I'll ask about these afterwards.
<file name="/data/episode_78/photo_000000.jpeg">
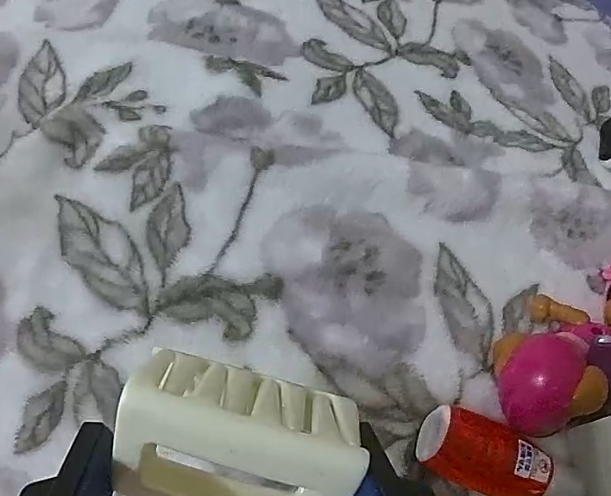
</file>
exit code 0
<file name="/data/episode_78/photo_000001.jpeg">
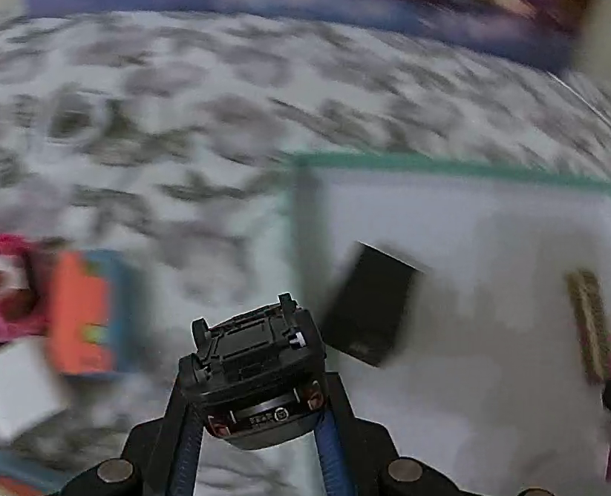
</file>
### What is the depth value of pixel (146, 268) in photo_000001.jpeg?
0.247 meters

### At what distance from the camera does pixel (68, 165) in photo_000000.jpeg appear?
0.200 meters

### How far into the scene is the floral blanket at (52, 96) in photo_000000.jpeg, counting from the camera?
0.215 meters

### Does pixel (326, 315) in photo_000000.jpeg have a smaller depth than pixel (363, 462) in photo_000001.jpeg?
No

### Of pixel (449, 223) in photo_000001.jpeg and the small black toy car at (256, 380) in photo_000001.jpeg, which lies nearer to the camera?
The small black toy car at (256, 380) in photo_000001.jpeg

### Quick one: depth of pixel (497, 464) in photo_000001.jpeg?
0.221 meters

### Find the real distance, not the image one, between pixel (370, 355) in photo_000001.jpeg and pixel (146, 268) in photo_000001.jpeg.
0.132 meters

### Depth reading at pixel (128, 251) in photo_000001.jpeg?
0.250 meters

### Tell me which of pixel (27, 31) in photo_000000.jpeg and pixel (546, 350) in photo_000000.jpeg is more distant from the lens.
Pixel (27, 31) in photo_000000.jpeg

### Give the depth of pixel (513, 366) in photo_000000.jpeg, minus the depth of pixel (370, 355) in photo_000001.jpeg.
-0.049 meters

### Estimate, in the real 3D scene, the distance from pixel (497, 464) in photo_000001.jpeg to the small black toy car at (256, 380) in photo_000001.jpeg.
0.193 meters

